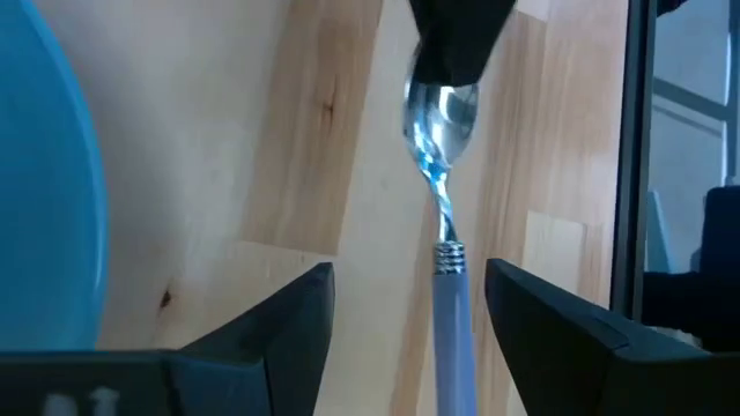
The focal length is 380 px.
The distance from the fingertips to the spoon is 5.5 centimetres.
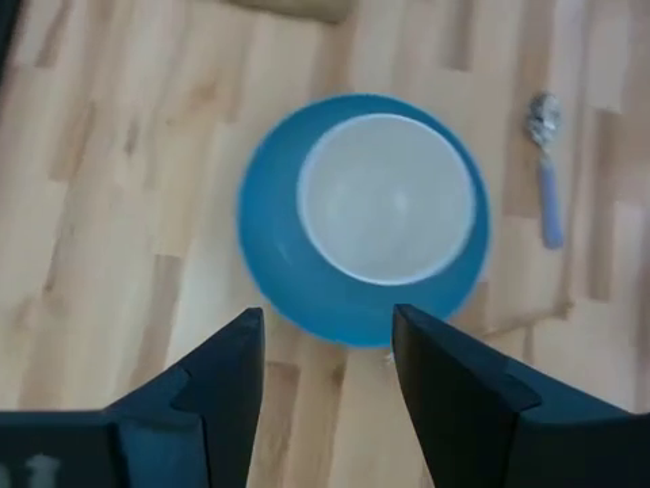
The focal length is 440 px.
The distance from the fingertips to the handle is 44.7 centimetres.
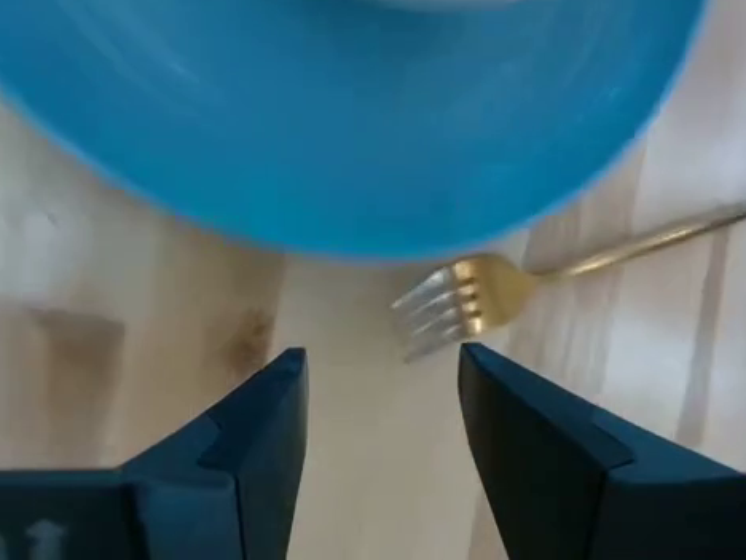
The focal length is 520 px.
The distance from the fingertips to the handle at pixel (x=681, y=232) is 17.3 centimetres.
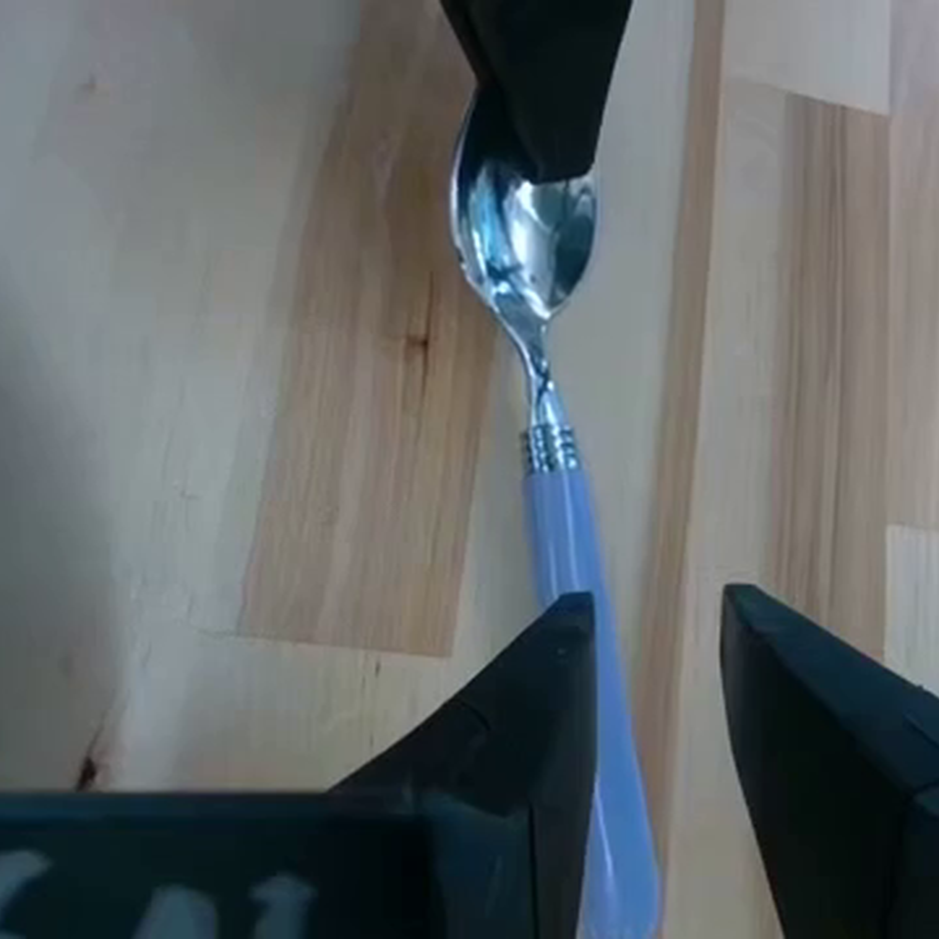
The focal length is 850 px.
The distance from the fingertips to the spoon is 9.1 centimetres.
